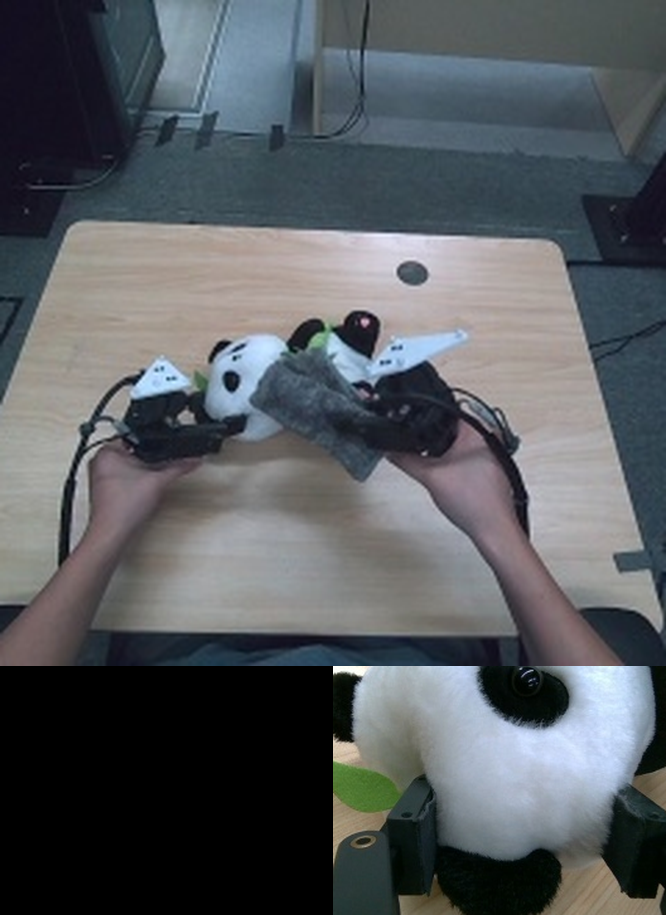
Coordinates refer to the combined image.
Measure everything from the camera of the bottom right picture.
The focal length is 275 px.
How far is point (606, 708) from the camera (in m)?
0.090
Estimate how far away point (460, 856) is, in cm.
9.2
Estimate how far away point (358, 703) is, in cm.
11.5
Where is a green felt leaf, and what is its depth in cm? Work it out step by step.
Position in the image: (356, 784)
Opposite edges: (350, 807), (361, 768)
Apparent size = sqrt((361 - 350)^2 + (807 - 768)^2) = 41 px
Real size: about 2.1 cm
Distance = focal length * real size / apparent size = 275 * 2.1 / 41 = 14.1 cm
